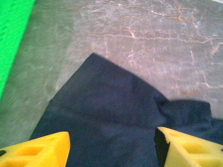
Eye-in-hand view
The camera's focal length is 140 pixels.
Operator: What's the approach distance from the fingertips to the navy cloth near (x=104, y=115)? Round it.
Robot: 9 cm.
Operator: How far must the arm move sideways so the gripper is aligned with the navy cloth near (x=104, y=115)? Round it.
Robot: It comes to 1 cm left.
